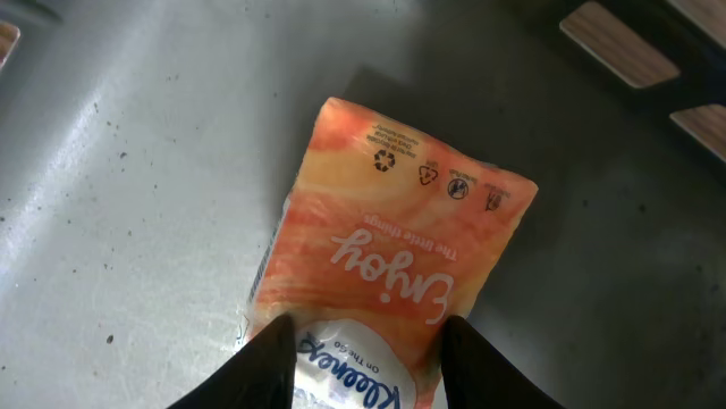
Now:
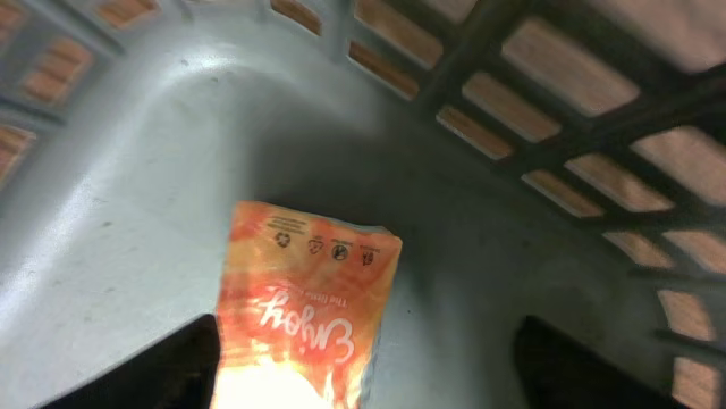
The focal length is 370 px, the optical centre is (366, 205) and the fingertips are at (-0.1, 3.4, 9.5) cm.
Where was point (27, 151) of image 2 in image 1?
[12, 56]
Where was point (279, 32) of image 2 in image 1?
out of view
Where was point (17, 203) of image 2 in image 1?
[15, 124]
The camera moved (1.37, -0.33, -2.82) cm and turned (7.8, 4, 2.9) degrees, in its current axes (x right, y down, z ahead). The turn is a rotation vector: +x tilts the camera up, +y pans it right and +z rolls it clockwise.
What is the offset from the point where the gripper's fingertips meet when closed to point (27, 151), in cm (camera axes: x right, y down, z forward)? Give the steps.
In image 1: (12, 56)
Lens distortion: small
Corrected for the turn = (12, 56) rotated by (-7.8, -4, -2.9) degrees = (-30, 122)
Parallax in x = -30 - 27 = -57 px
Pixels from centre = -30 - 366 = -396 px
Depth = (focal length * move right - pixels from centre * move ahead) / parallax = (370 * 1.37 - (-396) * (-2.82)) / (-57) = (506.9 - 1116.72) / (-57) = -609.82 / (-57) = 10.7 cm
Right of the camera = (x - centre x) * depth / focal length = (27 - 366) * 10.7 / 370 = -9.8 cm
Down from the camera = (y - centre y) * depth / focal length = (151 - 205) * 10.7 / 370 = -1.6 cm
Offset = (right, down, depth) - fingertips = (-9.8, -1.6, 10.7) - (-0.1, 3.4, 9.5) = (-9.7, -5.0, 1.2) cm
Would closing now pinch that exact spot? no
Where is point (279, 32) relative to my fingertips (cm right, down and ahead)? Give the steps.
In image 1: out of view, so can't triangulate
Depth by eye ≈ 12.6 cm
Right of the camera = (x - centre x) * depth / focal length = (279 - 366) * 12.6 / 370 = -3.0 cm
Down from the camera = (y - centre y) * depth / focal length = (32 - 205) * 12.6 / 370 = -5.9 cm
Offset = (right, down, depth) - fingertips = (-3.0, -5.9, 12.6) - (-0.1, 3.4, 9.5) = (-2.9, -9.3, 3.1) cm
Would closing now pinch that exact spot? no
